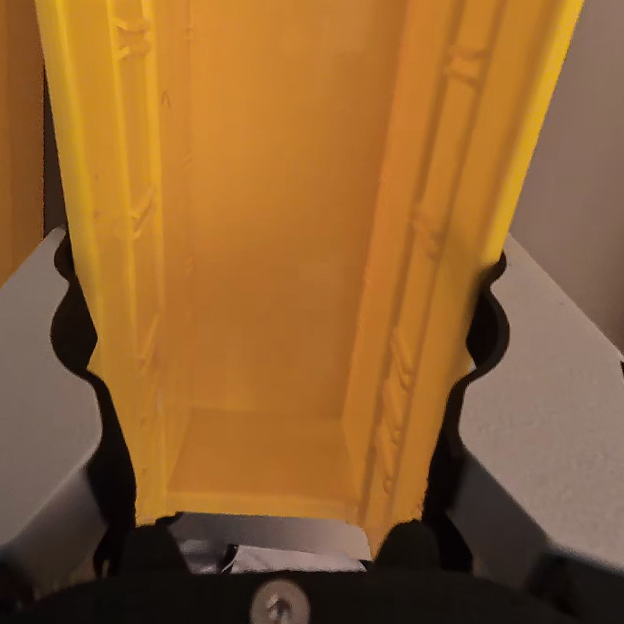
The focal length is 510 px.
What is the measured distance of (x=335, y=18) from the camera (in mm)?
173

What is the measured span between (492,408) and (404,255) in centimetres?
9.6

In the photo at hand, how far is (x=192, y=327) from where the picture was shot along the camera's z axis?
23.2 cm

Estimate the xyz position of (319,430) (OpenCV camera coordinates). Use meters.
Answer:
(0.002, 0.056, 0.262)

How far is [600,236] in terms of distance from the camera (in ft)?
1.049

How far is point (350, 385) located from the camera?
0.252 meters

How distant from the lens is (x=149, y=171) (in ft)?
0.467

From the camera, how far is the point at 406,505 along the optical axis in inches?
7.06

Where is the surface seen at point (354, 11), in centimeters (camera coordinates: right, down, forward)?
(1.4, -10.8, 17.1)

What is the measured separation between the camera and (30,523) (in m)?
0.063

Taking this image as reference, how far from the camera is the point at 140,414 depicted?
0.542 feet

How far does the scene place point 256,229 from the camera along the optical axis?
21.6 centimetres

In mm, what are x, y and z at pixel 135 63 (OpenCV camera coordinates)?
(-47, -66, 125)
